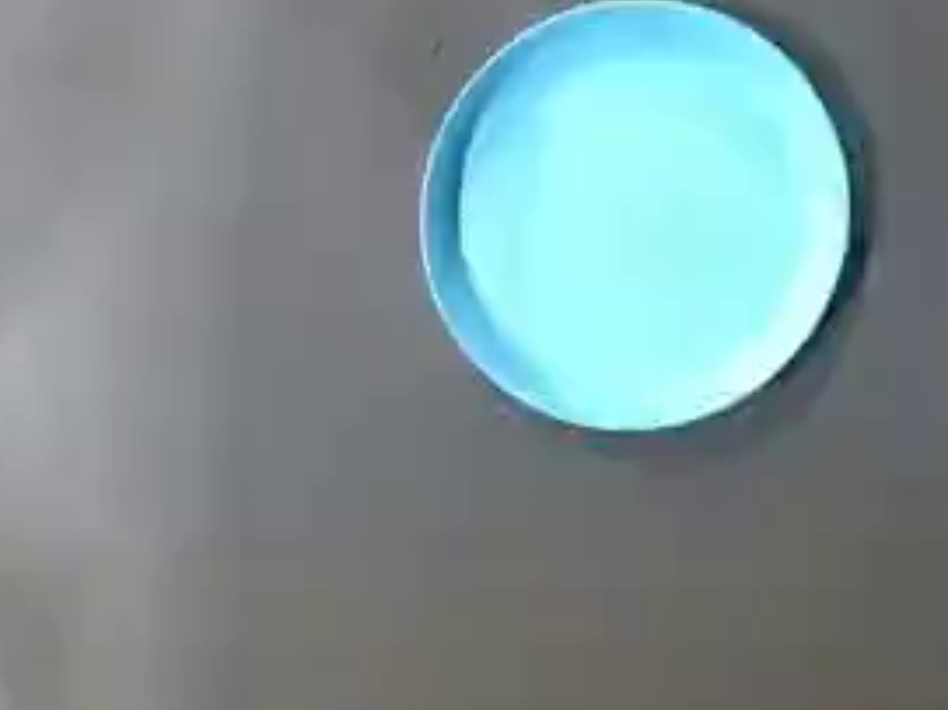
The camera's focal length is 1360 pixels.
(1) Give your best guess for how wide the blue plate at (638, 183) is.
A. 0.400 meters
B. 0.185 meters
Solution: B.
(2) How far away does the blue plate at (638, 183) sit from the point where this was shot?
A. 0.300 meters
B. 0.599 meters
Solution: B.
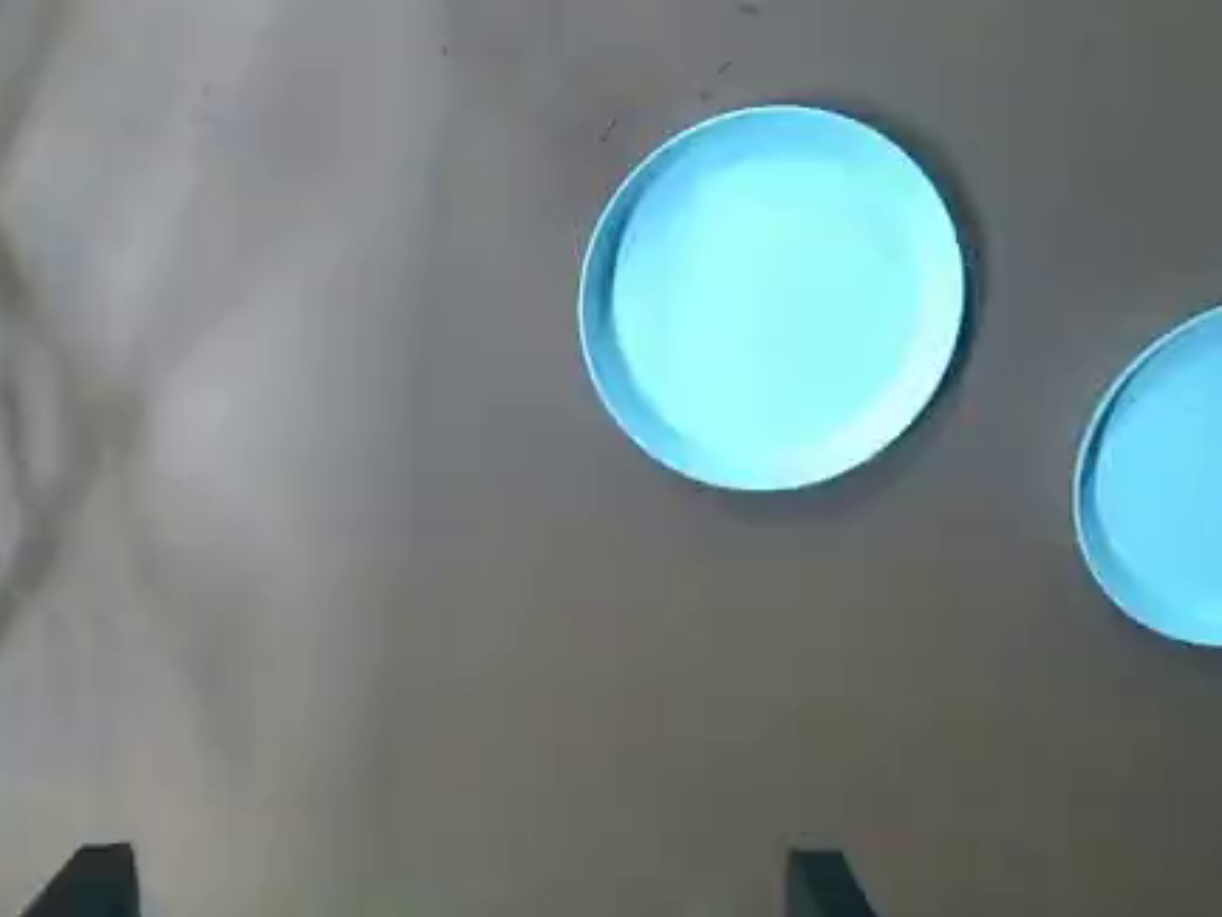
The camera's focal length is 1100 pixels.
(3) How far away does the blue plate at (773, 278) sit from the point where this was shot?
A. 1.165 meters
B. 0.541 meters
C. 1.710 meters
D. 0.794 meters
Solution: B.
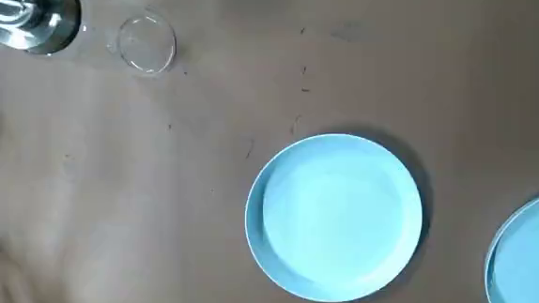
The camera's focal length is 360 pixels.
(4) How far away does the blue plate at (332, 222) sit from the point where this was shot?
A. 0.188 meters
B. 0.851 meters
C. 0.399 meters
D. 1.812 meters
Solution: C.
